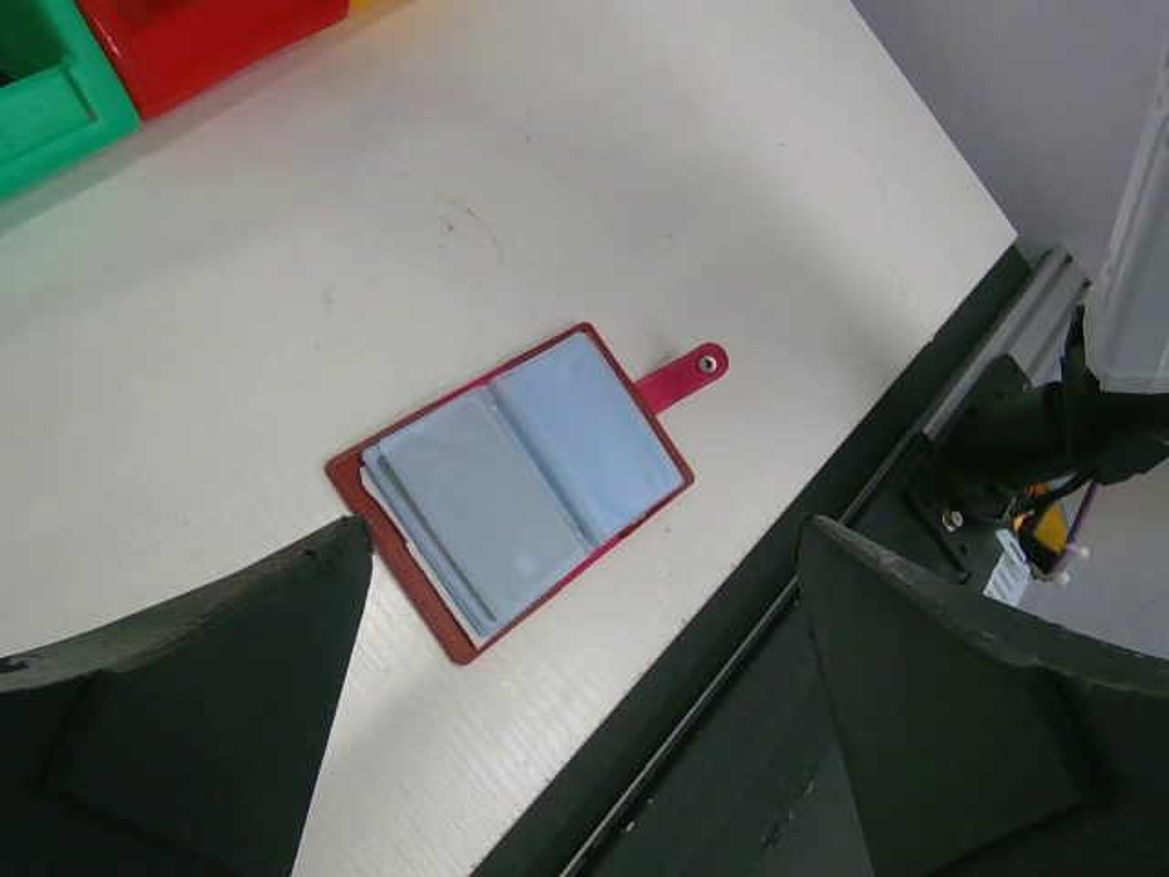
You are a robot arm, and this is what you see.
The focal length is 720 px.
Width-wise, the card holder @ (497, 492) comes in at 4 inches.
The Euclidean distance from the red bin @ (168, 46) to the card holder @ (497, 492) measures 9 inches.
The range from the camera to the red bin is 11 inches.
